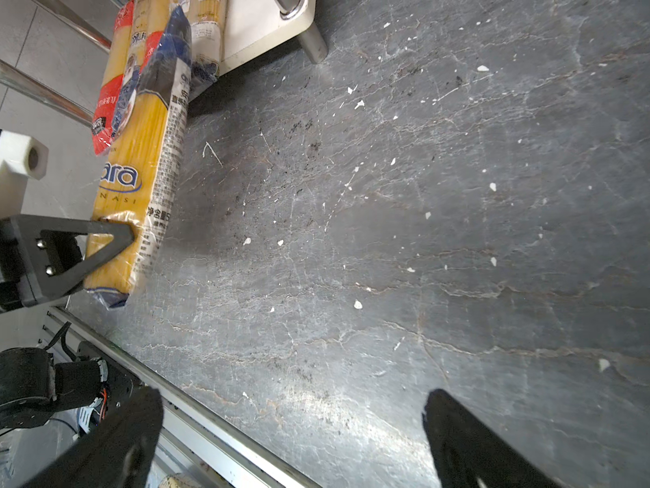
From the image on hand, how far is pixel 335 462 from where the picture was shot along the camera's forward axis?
0.241 meters

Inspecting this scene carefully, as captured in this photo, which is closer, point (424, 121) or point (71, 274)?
point (71, 274)

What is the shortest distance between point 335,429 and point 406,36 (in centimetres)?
37.1

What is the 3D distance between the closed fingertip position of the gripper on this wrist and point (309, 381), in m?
0.187

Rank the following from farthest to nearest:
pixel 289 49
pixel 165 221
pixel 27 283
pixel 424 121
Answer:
pixel 289 49 → pixel 424 121 → pixel 165 221 → pixel 27 283

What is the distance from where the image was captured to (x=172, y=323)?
1.200 feet

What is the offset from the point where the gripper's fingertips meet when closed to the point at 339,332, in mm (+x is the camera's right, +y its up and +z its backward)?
(24, -29, -170)

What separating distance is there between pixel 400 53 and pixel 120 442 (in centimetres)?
35.8

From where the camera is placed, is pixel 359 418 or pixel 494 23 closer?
pixel 359 418

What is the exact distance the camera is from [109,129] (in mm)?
389

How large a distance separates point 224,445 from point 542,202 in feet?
1.200

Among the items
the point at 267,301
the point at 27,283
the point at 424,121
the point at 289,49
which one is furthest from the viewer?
the point at 289,49

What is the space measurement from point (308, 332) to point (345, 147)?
0.189 m

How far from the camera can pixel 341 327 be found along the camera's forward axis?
263 mm

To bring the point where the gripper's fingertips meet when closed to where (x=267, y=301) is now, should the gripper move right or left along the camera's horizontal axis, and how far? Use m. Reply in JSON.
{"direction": "left", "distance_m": 0.055}

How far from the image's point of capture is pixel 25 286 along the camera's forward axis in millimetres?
183

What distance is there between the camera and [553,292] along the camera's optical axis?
0.207 m

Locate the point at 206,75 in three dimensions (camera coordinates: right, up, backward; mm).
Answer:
(-140, 186, -308)

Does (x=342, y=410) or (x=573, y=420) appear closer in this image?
(x=573, y=420)

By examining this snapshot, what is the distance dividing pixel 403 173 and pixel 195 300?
297 mm

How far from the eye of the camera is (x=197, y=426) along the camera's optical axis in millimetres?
311

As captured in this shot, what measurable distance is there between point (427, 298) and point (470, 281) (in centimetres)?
3.4

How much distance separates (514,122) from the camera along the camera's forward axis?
0.241 m

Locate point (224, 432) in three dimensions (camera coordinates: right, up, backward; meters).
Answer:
(-0.112, -0.196, -0.292)

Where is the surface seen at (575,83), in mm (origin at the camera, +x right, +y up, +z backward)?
(185, 112, -229)

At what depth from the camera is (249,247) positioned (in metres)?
0.334

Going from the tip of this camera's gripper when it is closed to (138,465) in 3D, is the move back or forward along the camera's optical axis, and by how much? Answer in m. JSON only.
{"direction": "back", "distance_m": 0.018}
